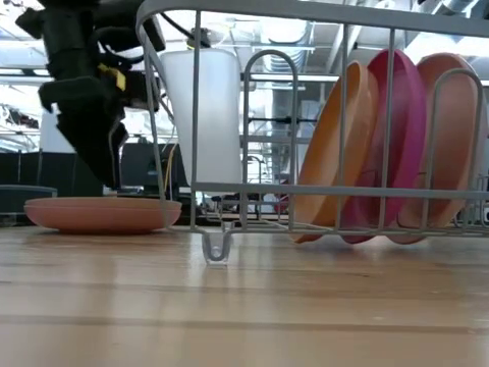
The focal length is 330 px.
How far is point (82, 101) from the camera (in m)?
0.33
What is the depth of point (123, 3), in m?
0.37
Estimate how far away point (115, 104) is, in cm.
39.9
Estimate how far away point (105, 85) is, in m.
0.31
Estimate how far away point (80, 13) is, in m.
0.38
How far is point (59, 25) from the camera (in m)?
0.36
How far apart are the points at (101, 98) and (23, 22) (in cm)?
14.1
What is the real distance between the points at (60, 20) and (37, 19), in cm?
3.3
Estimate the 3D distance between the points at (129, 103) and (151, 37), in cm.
8.4
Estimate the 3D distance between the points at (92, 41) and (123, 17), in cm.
4.8
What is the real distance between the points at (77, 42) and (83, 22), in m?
0.03
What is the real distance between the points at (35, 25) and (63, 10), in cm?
4.5
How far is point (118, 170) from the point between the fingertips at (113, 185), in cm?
2.8
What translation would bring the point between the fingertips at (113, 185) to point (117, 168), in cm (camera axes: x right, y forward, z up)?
-0.5, 2.2, 2.0
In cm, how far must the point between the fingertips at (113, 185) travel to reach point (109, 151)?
4.5
